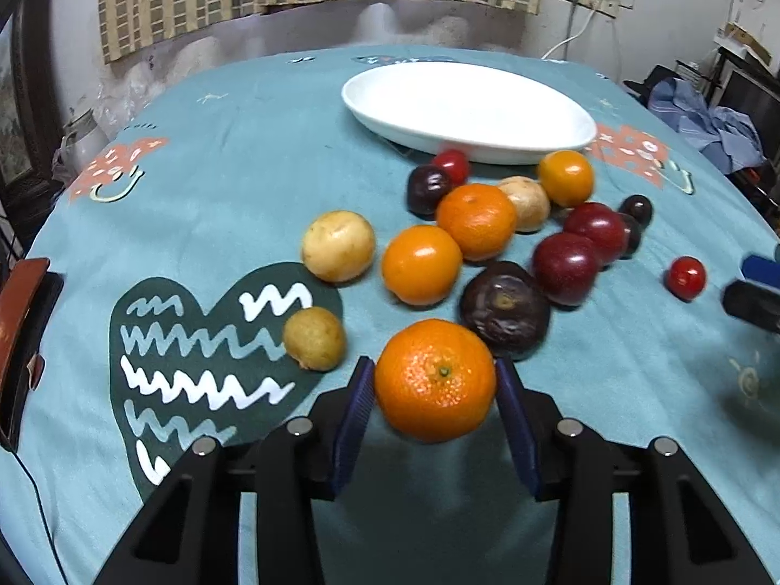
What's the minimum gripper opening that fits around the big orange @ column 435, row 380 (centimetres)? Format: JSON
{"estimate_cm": 4.2}

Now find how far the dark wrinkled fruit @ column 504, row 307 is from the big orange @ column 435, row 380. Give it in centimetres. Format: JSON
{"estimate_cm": 5.8}

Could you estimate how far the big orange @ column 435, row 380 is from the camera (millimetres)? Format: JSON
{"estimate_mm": 103}

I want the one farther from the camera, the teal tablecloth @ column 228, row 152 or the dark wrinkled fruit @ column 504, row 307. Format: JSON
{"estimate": "teal tablecloth"}

